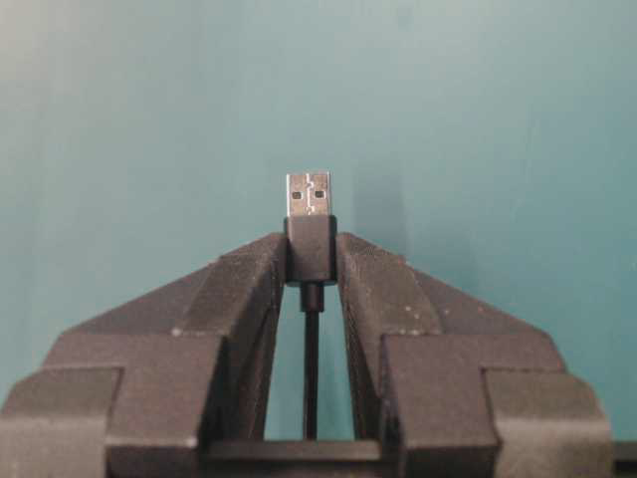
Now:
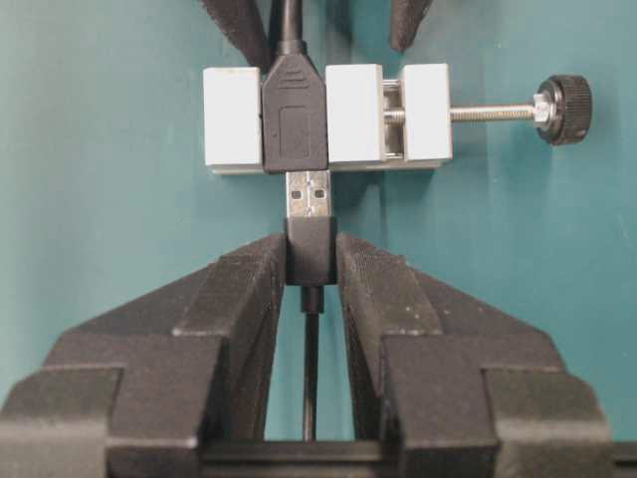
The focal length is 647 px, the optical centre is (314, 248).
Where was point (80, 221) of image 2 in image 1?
out of view
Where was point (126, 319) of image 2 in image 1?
on the gripper
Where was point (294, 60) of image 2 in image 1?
out of view
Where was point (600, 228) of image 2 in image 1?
out of view
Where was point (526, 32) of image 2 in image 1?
out of view
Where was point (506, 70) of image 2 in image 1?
out of view
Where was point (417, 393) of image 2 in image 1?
on the gripper
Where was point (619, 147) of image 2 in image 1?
out of view
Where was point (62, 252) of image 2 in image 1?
out of view
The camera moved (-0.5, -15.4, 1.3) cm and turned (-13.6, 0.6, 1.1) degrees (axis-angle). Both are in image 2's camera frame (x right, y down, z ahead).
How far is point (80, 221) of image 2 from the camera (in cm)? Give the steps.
Match in image 1: out of view, so can't triangulate
Estimated depth: about 20.3 cm
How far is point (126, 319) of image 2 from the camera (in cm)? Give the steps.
Match in image 1: it moves with the camera, so can't triangulate
Estimated depth: about 9.2 cm
